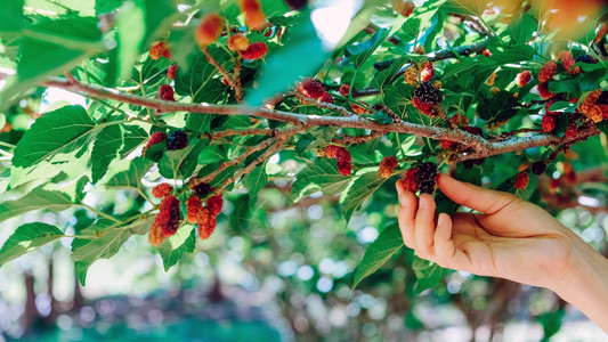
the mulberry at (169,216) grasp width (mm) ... 16
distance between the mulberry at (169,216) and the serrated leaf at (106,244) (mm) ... 94
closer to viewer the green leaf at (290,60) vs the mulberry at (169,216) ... green leaf
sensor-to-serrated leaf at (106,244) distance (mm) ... 660
